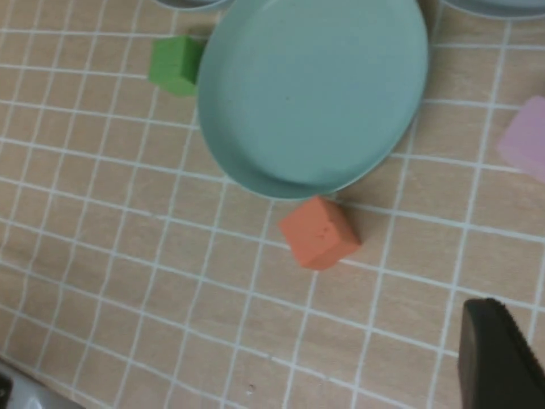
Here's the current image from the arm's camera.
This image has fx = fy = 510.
For grasp planning: is the width of the green cube near (177, 53) less than 0.02 meters? Reply YES or NO. Answer: NO.
The location of the green cube near (177, 53): how do I move the light blue plate near (313, 70) there, using the camera's left/right, up/down and forward/back? A rough figure will do. Answer: Left by 0.11 meters / up by 0.02 meters / forward by 0.02 meters.
